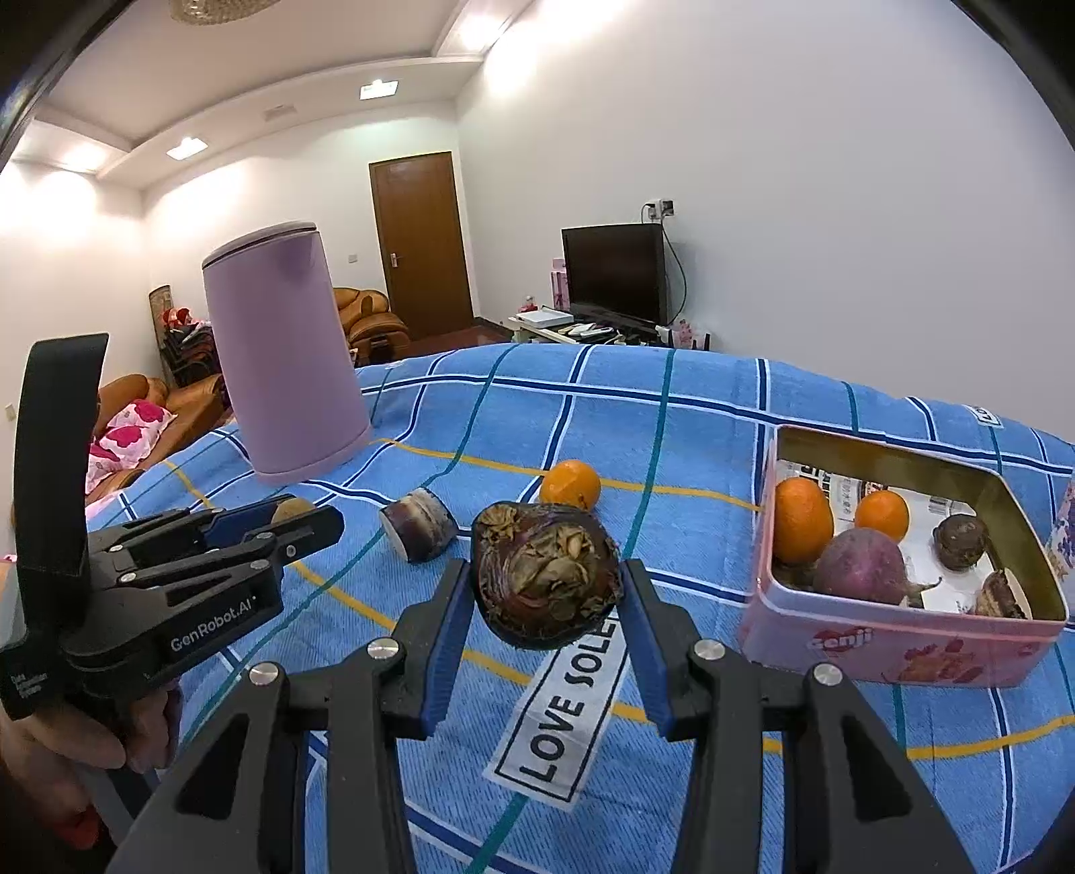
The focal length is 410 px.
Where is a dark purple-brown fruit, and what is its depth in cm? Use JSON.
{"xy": [545, 579], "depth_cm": 10.3}
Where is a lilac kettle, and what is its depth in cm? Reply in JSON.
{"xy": [288, 364], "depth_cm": 30.0}
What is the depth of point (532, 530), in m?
0.11
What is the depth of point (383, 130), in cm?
298.5
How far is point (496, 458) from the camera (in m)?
0.33
